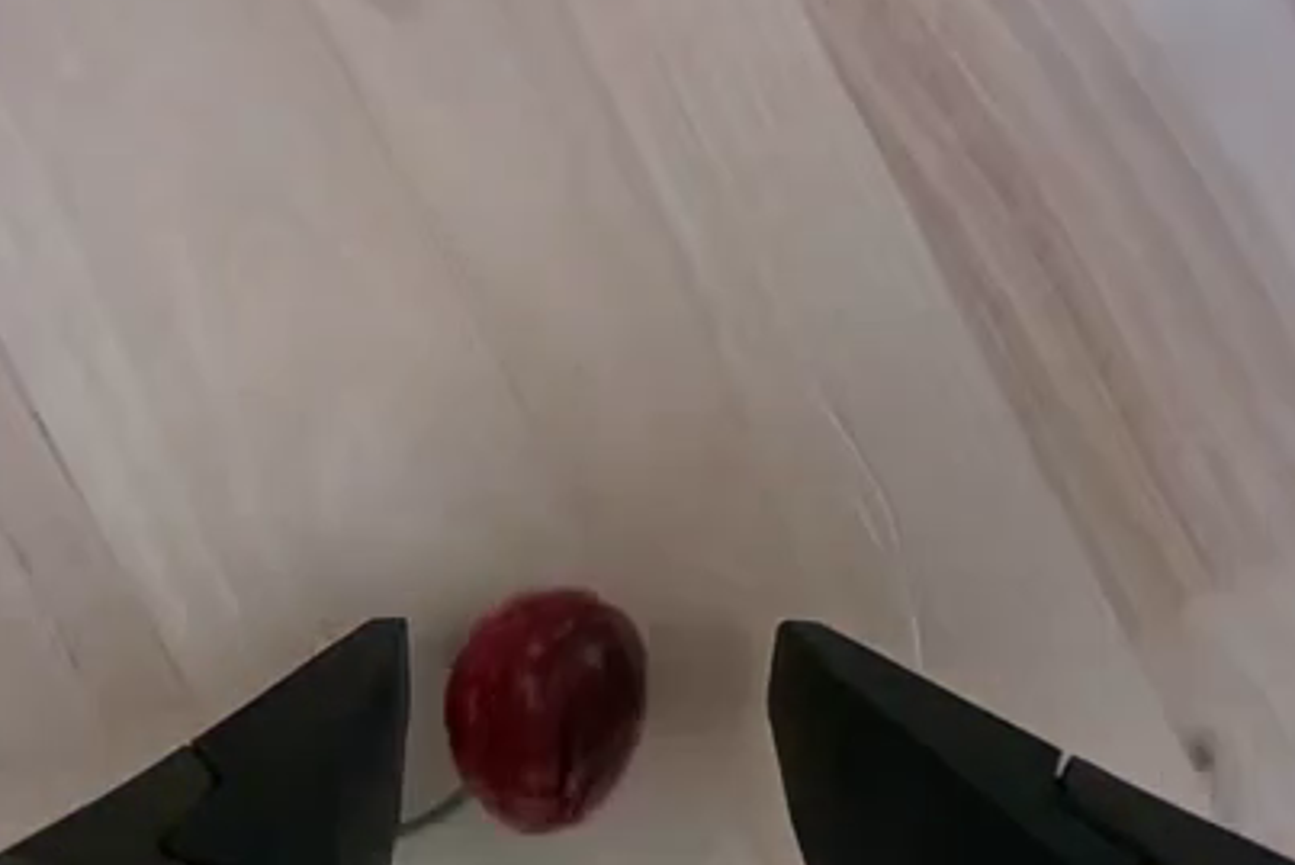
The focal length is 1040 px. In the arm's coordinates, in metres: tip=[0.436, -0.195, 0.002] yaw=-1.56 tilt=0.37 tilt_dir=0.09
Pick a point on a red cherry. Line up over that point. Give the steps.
Red cherry: pixel (544, 712)
Where the gripper would land: (600, 668)
Error right in the image ≈ -0.006 m
Error up in the image ≈ -0.002 m
Image right, in the arm's axes = (cos(yaw), sin(yaw)) = (cos(-1.56), sin(-1.56)) = (0.011, -1.000)
Image up, in the arm's axes = (-sin(yaw), cos(yaw)) = (1.000, 0.011)
Move = error right × image right + error up × image up = -0.006 × (0.011, -1.000) + (-0.002) × (1.000, 0.011) = (-0.002, 0.006) m
Goal = tip + move = (0.436, -0.195) + (-0.002, 0.006) = (0.434, -0.189) m
Distance to move = √((-0.002)² + 0.006²) = 0.006 m
Lined up already (within 0.02 m)? 0.006 < 0.02, so yes
